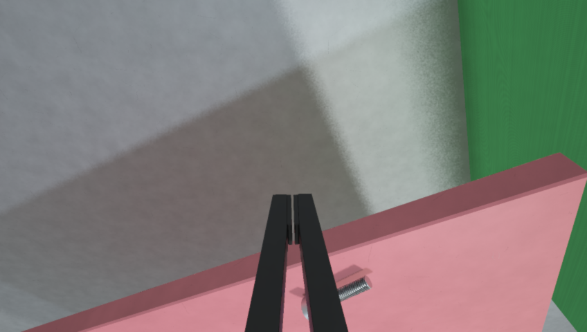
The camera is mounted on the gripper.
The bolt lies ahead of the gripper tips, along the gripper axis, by 35 mm.
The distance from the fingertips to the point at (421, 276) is 215 mm.
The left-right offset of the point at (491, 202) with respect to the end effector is 152 mm to the right.
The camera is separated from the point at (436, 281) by 272 mm.
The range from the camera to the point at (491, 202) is 206 mm.
